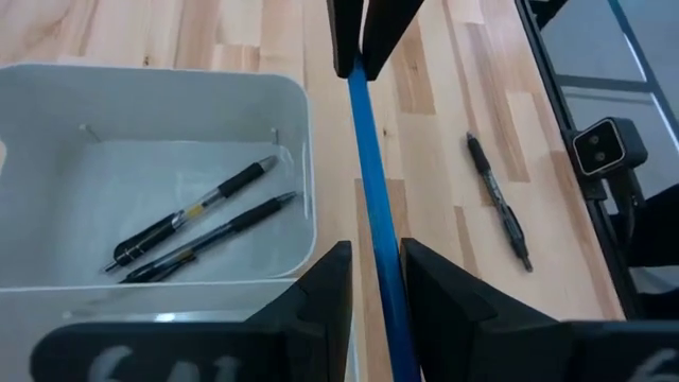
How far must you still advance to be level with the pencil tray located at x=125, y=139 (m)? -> Approx. 0.183 m.
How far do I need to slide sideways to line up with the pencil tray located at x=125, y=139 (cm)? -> Close to 19.0 cm left.
